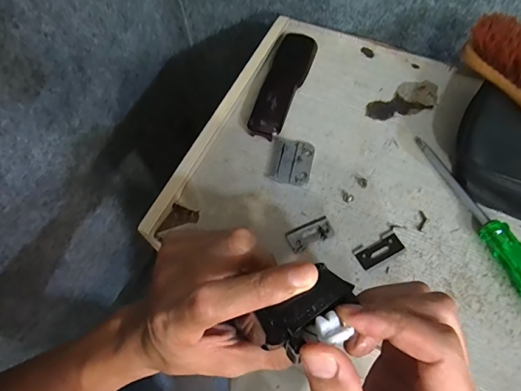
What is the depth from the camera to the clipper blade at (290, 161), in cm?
37.9
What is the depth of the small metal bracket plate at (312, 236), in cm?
34.5
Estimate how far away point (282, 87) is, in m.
0.409
